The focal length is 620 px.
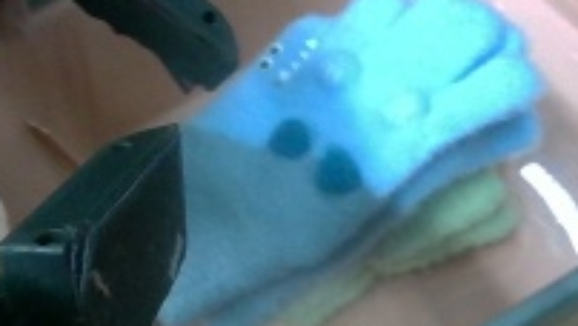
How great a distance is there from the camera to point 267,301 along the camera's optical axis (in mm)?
168

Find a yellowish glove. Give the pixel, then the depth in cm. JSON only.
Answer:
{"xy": [450, 218], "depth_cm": 19.2}

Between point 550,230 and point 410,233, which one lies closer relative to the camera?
point 410,233

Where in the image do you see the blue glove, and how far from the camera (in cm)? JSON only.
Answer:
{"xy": [379, 118], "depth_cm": 17.7}

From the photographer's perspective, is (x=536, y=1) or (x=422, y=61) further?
(x=536, y=1)

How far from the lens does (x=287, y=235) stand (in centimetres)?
16.5

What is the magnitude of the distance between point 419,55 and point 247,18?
11.0 centimetres

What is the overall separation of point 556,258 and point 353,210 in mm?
88

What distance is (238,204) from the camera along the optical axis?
0.170 m

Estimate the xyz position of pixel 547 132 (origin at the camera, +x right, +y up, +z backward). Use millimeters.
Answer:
(102, 12, -236)

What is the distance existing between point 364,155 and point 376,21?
56 mm

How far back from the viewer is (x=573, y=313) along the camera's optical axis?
127 millimetres

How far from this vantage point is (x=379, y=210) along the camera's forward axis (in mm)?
170

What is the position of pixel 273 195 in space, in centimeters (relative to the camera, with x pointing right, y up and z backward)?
(-0.4, -0.9, -17.1)

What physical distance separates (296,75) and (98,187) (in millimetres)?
137

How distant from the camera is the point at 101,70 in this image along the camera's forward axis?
0.266 meters

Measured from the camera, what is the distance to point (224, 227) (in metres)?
0.166

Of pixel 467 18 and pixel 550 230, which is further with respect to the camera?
pixel 550 230

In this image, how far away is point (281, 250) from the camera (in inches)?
6.44
